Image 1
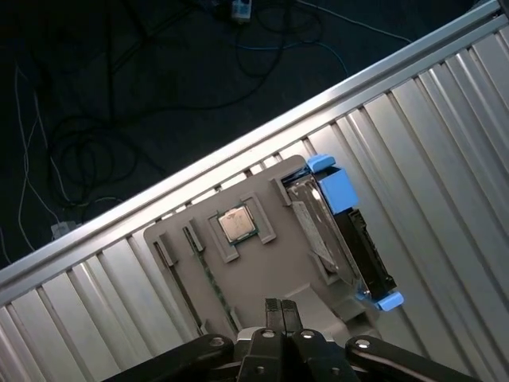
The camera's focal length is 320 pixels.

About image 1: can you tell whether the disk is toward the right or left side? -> right
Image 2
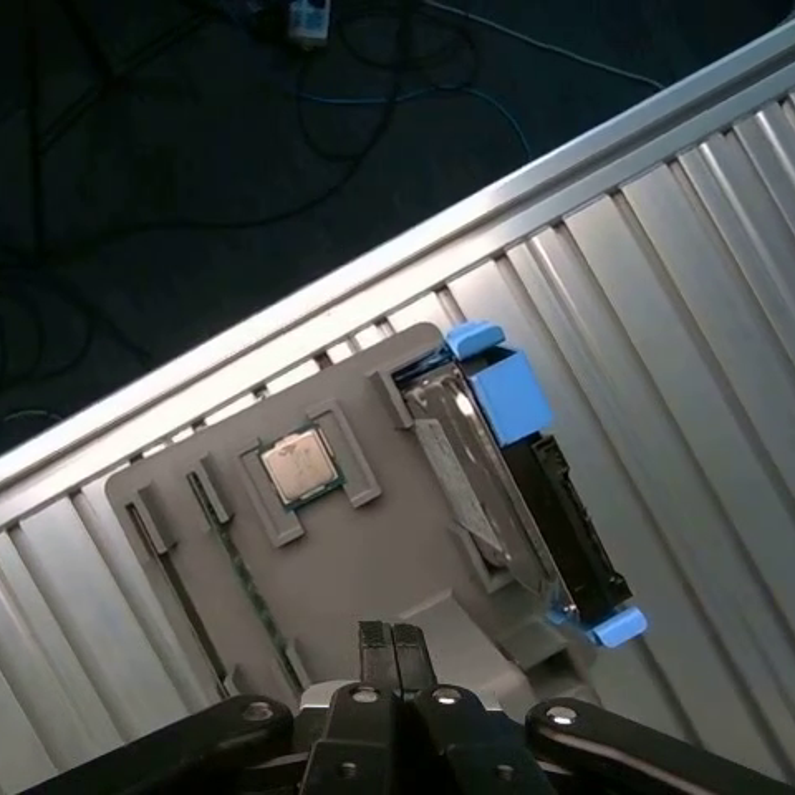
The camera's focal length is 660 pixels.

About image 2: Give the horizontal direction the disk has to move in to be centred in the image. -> left
